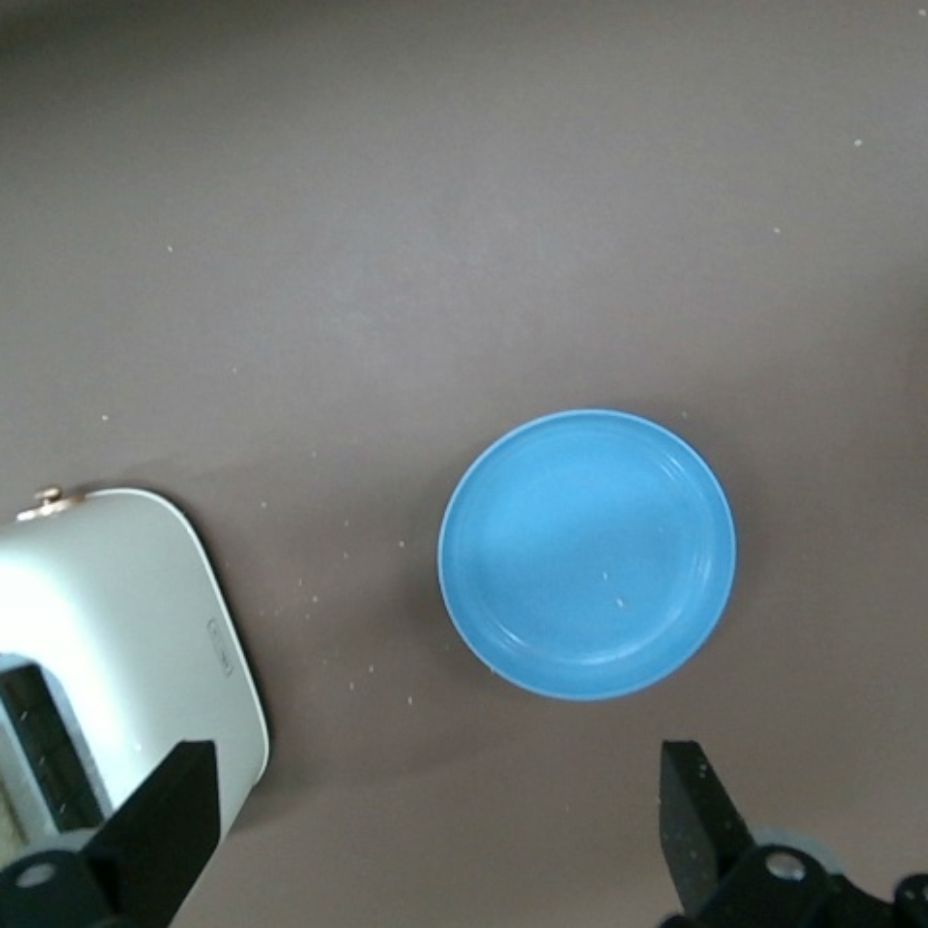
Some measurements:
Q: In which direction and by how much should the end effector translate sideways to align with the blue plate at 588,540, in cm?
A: 7.8cm right
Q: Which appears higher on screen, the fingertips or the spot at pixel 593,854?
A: the fingertips
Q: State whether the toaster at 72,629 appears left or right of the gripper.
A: left
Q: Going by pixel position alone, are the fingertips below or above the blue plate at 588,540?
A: below
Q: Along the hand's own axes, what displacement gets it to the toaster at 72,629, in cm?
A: 19.2cm left, 3.1cm down and 19.3cm forward
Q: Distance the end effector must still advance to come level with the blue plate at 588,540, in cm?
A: 35.0cm
